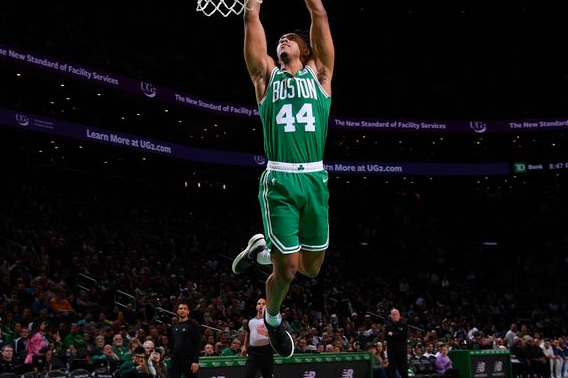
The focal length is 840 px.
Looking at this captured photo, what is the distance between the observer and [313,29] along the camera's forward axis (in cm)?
561

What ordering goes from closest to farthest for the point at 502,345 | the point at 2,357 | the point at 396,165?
the point at 2,357 < the point at 502,345 < the point at 396,165

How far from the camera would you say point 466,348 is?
917 inches

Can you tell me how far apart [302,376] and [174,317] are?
4.81m

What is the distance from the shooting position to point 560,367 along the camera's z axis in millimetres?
23325

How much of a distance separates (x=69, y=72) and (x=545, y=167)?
2199 cm

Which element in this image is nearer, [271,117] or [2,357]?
[271,117]

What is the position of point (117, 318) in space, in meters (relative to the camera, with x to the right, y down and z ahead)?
(-3.50, 2.72, 17.76)

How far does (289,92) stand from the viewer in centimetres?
547

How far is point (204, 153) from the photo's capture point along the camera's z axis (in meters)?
31.0

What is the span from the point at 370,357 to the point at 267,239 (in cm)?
1294

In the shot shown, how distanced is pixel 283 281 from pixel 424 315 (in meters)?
22.9

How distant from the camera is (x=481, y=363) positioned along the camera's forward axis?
20908 mm

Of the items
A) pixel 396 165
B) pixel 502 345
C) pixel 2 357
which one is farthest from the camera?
pixel 396 165

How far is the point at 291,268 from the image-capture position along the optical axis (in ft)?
17.5

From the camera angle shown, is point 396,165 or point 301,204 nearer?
point 301,204

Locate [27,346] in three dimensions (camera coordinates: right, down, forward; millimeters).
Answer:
(-4209, 2584, 13884)

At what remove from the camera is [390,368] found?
16629mm

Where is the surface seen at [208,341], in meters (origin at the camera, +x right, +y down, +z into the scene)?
(-1.48, 2.99, 16.55)

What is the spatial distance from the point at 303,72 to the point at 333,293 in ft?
70.7

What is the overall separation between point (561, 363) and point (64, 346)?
14451mm

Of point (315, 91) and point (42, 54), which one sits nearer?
point (315, 91)

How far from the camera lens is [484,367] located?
21.1 m
